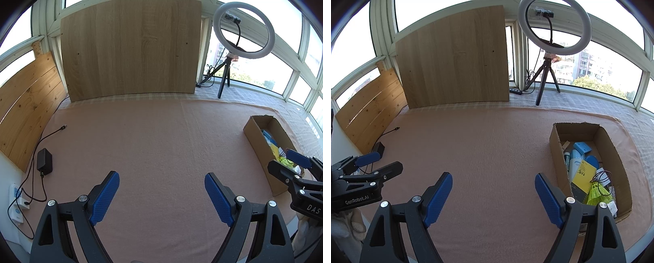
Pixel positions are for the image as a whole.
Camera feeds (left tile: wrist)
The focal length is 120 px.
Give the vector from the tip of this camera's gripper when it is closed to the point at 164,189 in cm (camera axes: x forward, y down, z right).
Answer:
(11.4, 7.3, 0.6)

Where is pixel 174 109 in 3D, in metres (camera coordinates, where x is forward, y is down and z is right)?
(0.408, -0.093, 0.040)

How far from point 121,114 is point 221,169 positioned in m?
0.340

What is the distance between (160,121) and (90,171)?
24.1cm

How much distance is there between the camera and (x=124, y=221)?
0.643 feet

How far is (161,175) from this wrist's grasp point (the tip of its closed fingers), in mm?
142

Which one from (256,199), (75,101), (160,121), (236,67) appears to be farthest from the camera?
(236,67)

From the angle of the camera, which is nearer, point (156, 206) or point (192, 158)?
point (156, 206)

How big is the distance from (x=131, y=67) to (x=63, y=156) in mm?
379

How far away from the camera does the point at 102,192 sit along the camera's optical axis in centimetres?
7.7

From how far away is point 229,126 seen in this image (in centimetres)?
37.1

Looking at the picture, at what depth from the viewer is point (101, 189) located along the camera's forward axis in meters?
0.079

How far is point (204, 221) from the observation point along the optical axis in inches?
7.86

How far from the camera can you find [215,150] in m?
0.312

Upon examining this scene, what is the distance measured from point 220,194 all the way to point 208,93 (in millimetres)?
514

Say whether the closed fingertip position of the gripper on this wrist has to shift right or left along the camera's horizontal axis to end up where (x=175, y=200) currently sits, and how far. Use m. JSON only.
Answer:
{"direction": "right", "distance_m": 0.028}

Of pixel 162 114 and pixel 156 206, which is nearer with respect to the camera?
pixel 156 206

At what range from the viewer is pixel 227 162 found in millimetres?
287

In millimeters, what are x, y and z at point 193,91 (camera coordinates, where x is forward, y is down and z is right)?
(480, -193, 131)

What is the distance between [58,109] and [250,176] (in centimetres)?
76.1

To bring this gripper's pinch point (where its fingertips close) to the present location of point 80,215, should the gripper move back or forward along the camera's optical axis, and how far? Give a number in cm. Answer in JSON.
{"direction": "back", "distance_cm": 8.0}

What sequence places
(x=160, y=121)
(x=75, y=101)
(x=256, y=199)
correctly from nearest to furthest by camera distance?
(x=256, y=199)
(x=160, y=121)
(x=75, y=101)

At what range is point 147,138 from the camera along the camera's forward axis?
1.071 feet

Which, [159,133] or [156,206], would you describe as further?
[159,133]

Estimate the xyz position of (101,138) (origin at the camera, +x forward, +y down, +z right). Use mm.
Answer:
(322, 1, -171)

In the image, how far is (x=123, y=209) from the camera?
0.692ft

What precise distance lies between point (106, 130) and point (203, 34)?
0.540m
